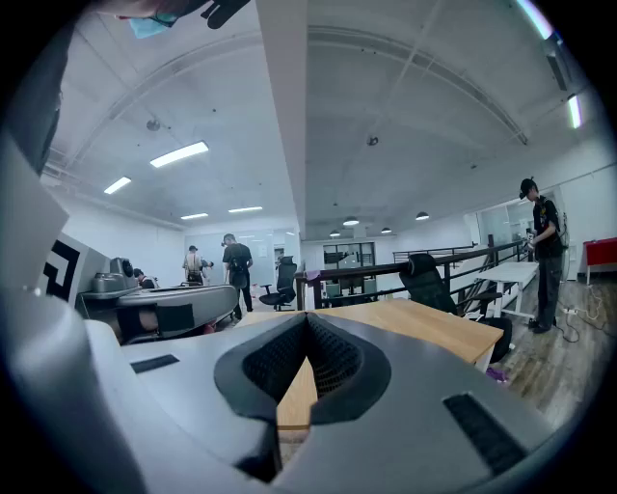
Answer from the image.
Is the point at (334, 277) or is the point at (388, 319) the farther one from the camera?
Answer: The point at (334, 277)
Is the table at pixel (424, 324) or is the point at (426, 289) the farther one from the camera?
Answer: The point at (426, 289)
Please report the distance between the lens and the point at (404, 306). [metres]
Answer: ~0.852 meters
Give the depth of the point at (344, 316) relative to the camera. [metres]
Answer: ~0.834 meters
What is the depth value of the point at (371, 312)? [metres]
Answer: ~0.860 meters
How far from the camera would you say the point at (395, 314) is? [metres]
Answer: ~0.765 meters
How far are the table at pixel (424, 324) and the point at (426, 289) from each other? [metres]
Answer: ~0.528 meters
